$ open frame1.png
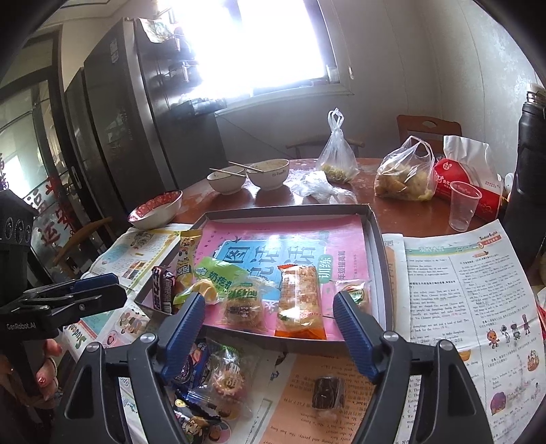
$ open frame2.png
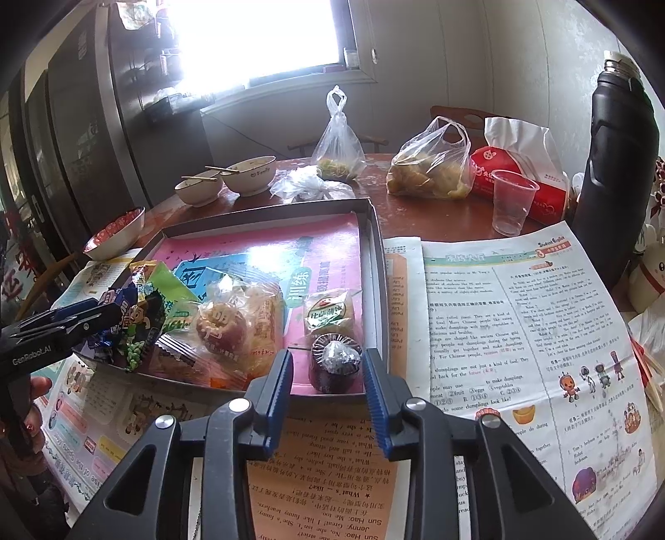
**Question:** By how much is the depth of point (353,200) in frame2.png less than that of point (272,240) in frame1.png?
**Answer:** 2.1 inches

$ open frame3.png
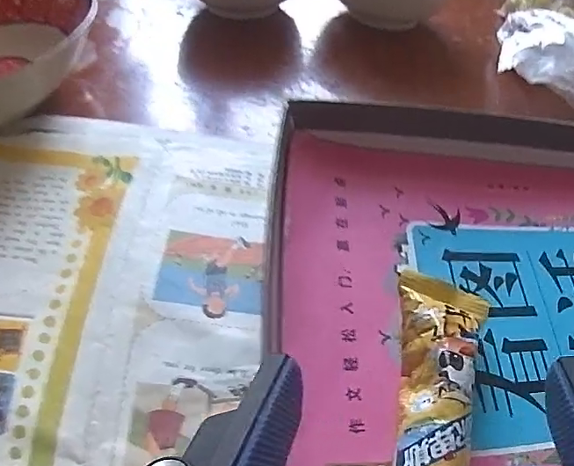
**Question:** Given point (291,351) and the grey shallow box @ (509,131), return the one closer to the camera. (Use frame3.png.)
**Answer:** point (291,351)

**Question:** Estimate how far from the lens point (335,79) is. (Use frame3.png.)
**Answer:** 14.1 inches

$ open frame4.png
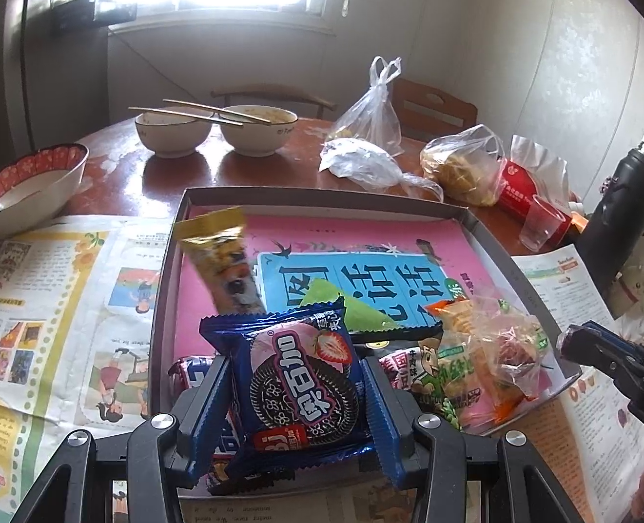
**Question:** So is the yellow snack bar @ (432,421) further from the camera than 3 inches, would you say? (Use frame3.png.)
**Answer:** yep

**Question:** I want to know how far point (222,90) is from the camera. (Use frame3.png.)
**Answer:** 13.3 inches

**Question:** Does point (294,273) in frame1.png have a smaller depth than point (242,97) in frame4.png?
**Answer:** yep

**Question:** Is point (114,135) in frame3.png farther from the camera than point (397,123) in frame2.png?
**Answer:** nope

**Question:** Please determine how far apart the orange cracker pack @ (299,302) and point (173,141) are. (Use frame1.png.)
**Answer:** 41.0 inches

